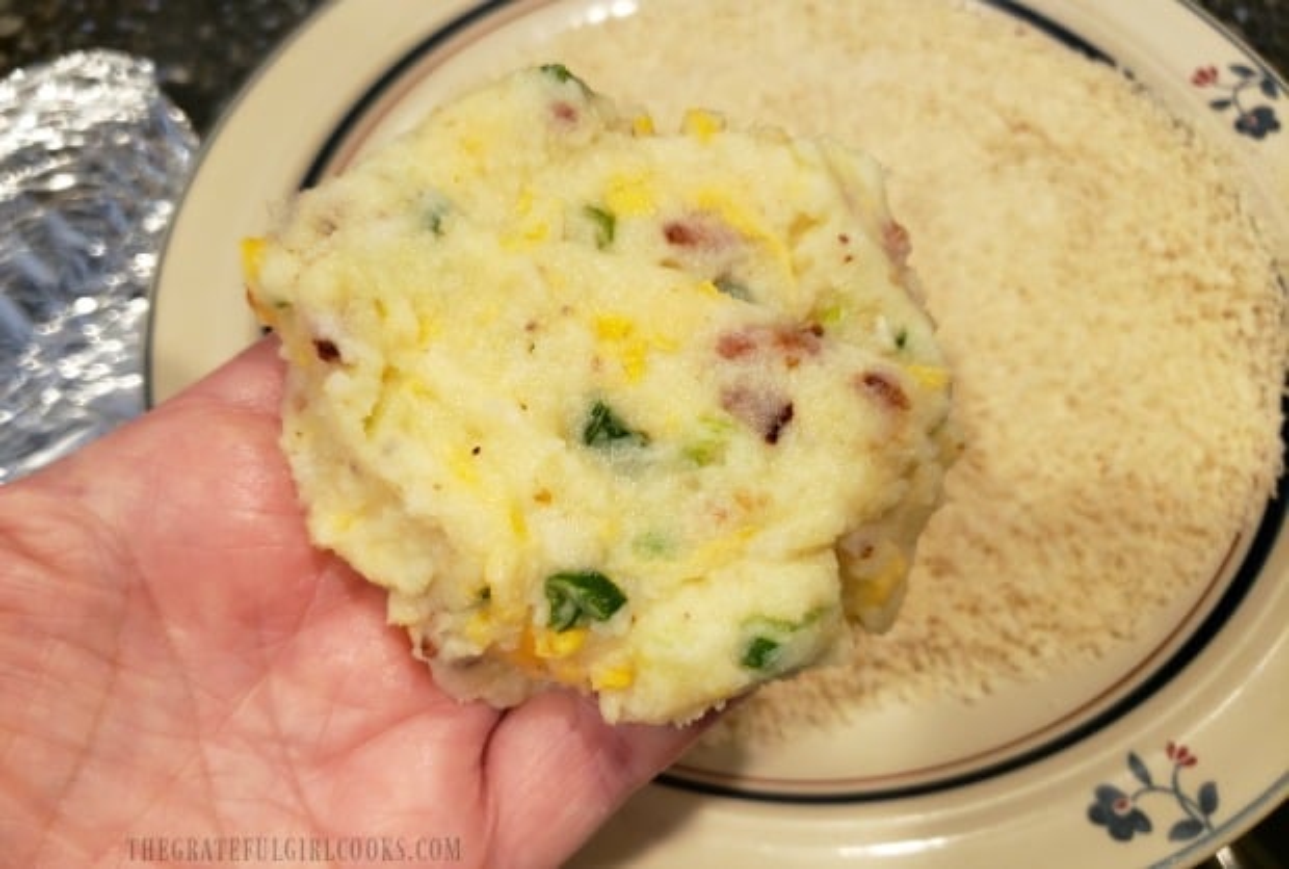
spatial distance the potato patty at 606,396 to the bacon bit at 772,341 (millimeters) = 23
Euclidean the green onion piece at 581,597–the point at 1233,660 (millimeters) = 134
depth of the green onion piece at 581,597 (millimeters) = 249
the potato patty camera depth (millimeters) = 259
